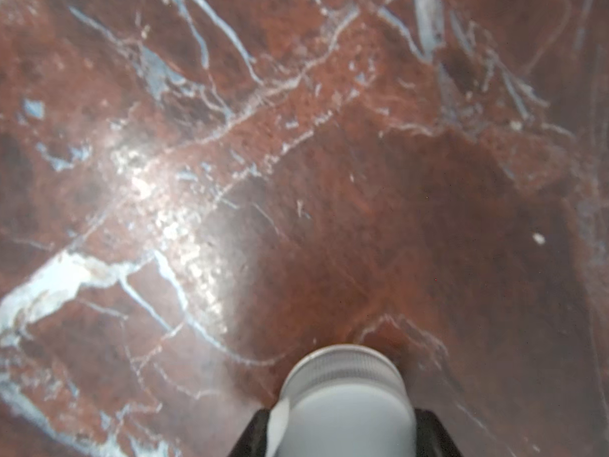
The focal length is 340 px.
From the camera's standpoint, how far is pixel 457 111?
0.269 feet

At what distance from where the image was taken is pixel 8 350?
0.335 feet

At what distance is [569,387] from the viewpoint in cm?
9.9

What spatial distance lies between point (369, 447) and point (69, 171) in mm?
96

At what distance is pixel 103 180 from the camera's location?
0.090 m

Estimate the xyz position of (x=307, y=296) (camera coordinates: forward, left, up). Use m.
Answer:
(0.095, -0.001, -0.018)

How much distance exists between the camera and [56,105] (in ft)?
0.284

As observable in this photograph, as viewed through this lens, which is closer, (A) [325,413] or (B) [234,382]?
(A) [325,413]

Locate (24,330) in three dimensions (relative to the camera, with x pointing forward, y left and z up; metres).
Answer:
(0.101, 0.075, -0.026)

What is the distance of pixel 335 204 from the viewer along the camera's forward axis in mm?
89

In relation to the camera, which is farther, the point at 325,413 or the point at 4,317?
the point at 4,317

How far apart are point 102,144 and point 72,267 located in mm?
32

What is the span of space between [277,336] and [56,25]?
0.087m

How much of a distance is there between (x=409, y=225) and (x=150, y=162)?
0.068 meters

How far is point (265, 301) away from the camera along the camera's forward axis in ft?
0.314

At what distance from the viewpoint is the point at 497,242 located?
0.293ft

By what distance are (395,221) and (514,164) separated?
0.114 ft

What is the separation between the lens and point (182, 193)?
0.090 metres

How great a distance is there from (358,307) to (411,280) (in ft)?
0.055

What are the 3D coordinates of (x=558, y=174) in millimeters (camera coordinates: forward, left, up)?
(84, -69, 14)

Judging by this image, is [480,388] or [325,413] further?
[480,388]
